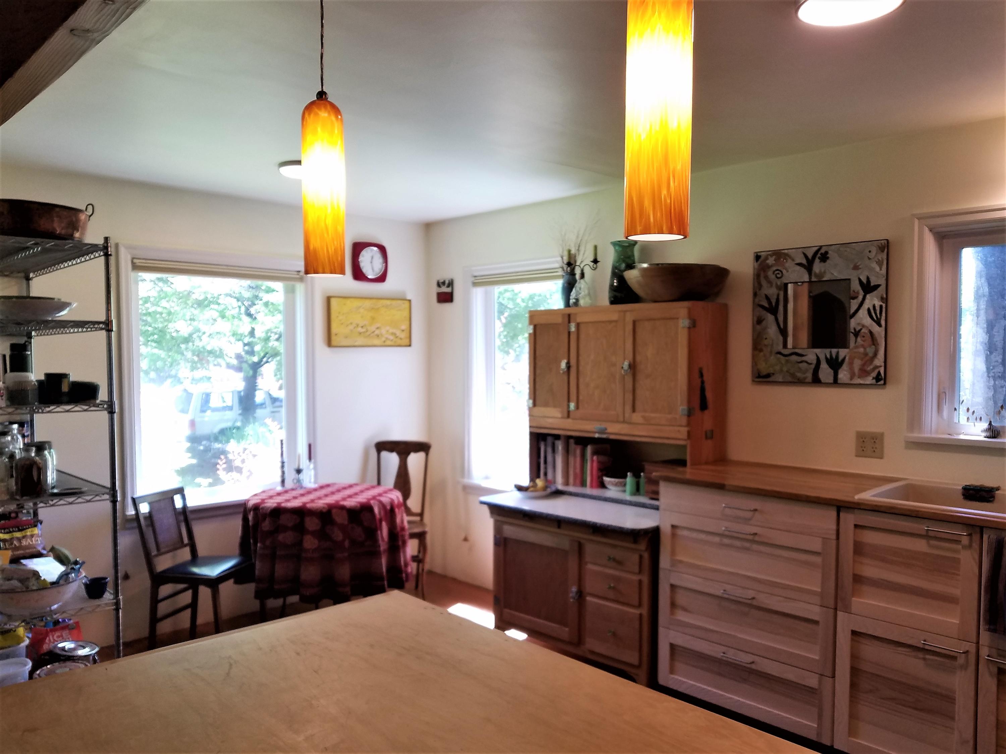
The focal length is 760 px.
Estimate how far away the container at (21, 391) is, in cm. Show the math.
Endpoints: (5, 392), (38, 392)
True size ≈ 10.9 cm
Apparent size = 38 - 5 = 33 px
Depth = focal length * true size / apparent size = 760 * 10.9 / 33 = 251.0 cm
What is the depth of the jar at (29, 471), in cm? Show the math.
Endpoints: (28, 445), (31, 497)
True size ≈ 18.2 cm
Apparent size = sqrt((31 - 28)^2 + (497 - 445)^2) = 52 px
Depth = focal length * true size / apparent size = 760 * 18.2 / 52 = 266.0 cm
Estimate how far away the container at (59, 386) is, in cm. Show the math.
Endpoints: (57, 372), (57, 403)
True size ≈ 10.8 cm
Apparent size = 403 - 372 = 31 px
Depth = focal length * true size / apparent size = 760 * 10.8 / 31 = 264.8 cm
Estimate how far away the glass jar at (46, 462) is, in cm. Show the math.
Endpoints: (32, 441), (54, 488)
True size ≈ 19.0 cm
Apparent size = sqrt((54 - 32)^2 + (488 - 441)^2) = 52 px
Depth = focal length * true size / apparent size = 760 * 19.0 / 52 = 277.7 cm
